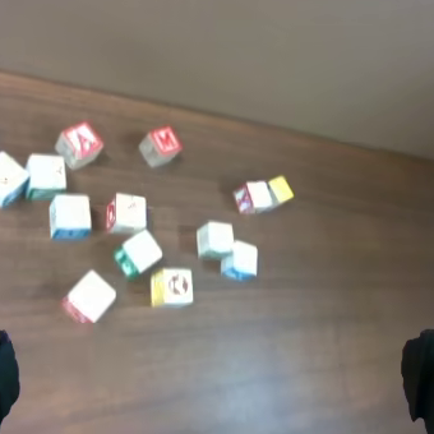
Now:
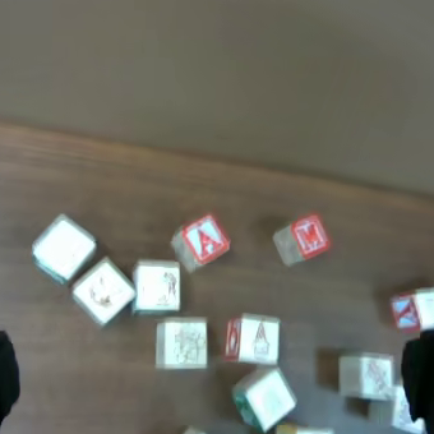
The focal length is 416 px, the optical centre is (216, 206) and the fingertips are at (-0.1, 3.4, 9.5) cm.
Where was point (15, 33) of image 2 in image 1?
out of view
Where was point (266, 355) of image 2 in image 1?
[137, 220]
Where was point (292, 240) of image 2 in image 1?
[153, 143]
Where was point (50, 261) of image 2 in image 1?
out of view
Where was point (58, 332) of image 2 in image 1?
out of view
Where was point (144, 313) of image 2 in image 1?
[38, 193]
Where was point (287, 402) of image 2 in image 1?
[156, 253]
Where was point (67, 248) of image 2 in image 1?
out of view
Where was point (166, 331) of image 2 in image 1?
[57, 204]
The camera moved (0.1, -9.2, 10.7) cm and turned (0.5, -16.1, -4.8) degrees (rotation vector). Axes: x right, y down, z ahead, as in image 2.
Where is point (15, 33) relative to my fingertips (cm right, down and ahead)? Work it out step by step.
In image 1: out of view, so can't triangulate
Estimated depth ~ 23.9 cm
Right of the camera ~ -11.6 cm
Down from the camera ~ -10.1 cm
Offset = (right, down, depth) - fingertips = (-11.6, -10.1, 23.9) - (-0.1, 3.4, 9.5) = (-11.5, -13.5, 14.4) cm
Between the fingers? no
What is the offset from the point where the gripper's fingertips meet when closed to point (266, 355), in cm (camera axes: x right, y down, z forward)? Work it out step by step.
In image 1: (137, 220)
Lens distortion: small
Without the rotation = (137, 220) rotated by (-0.5, 16.1, 4.8) degrees = (254, 222)
Shift in y = 222 - 355 = -133 px
Pixels from centre = 222 - 206 = 16 px
Depth = (focal length * move down - pixels from centre * move ahead) / shift = (416 * (-9.2) - 16 * 10.7) / (-133) = (-3827.2 - 171.2) / (-133) = -3998.4 / (-133) = 30.1 cm
Right of the camera = (x - centre x) * depth / focal length = (266 - 216) * 30.1 / 416 = 3.6 cm
Down from the camera = (y - centre y) * depth / focal length = (355 - 206) * 30.1 / 416 = 10.8 cm
Offset = (right, down, depth) - fingertips = (3.6, 10.8, 30.1) - (-0.1, 3.4, 9.5) = (3.7, 7.4, 20.6) cm
Between the fingers? no
